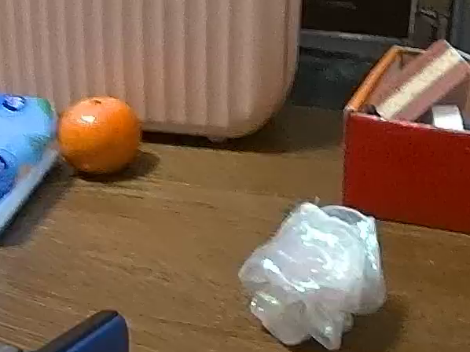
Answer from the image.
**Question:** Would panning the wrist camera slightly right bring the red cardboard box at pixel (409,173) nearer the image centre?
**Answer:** yes

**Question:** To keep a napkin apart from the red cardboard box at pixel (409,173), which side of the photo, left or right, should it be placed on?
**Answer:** left

